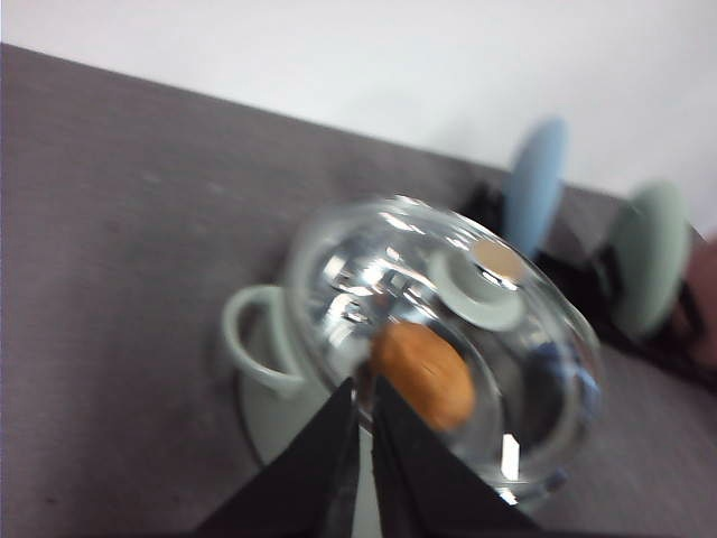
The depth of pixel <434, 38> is 28 inches.
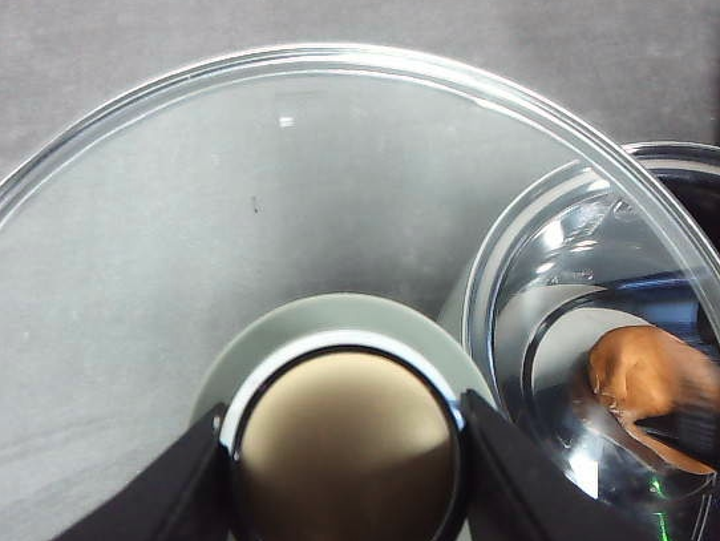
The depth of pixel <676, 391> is 13 inches.
